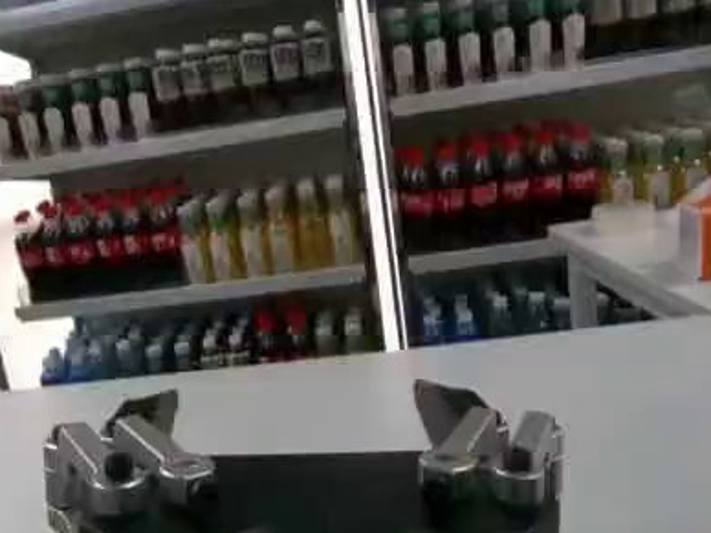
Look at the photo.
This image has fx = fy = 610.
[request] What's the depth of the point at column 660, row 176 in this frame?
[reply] 138.6 cm
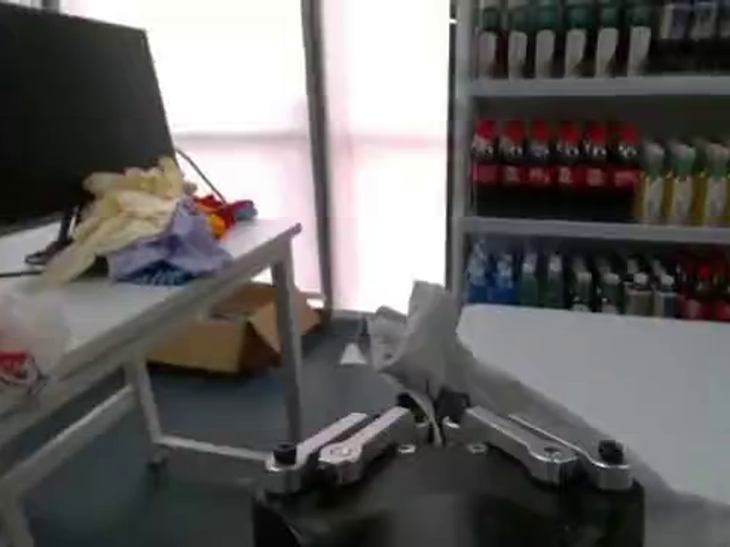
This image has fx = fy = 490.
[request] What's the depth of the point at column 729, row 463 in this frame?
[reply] 34.3 cm
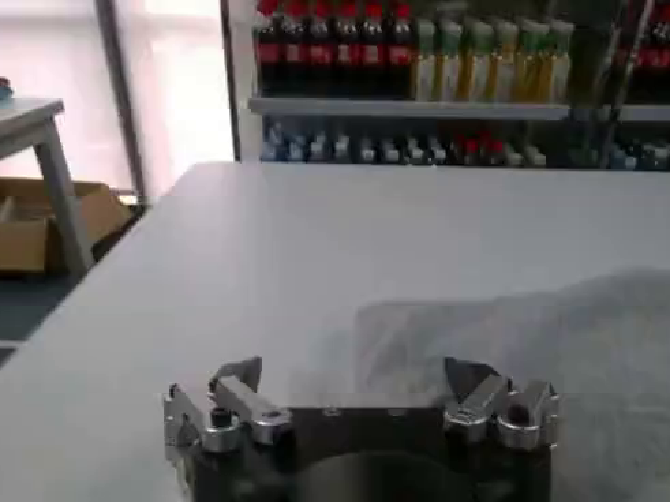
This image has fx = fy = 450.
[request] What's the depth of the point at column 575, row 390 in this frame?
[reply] 24.4 cm
